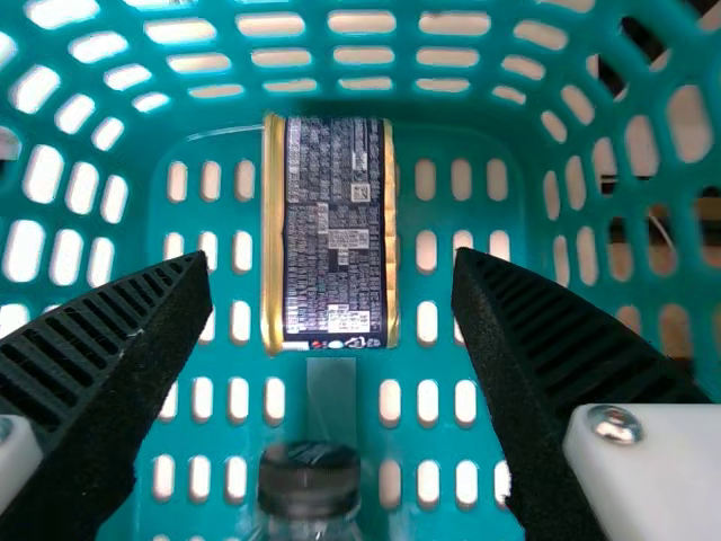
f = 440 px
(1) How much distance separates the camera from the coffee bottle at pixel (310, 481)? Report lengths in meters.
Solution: approximately 0.161 meters
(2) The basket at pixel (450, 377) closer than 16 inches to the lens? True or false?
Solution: true
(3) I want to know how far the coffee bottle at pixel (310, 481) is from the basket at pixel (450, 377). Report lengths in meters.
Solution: approximately 0.085 meters
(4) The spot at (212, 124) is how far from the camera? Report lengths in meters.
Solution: approximately 0.226 meters
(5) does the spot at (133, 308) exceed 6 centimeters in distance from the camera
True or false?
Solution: true
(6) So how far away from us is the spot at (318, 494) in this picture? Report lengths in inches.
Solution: approximately 6.3 inches
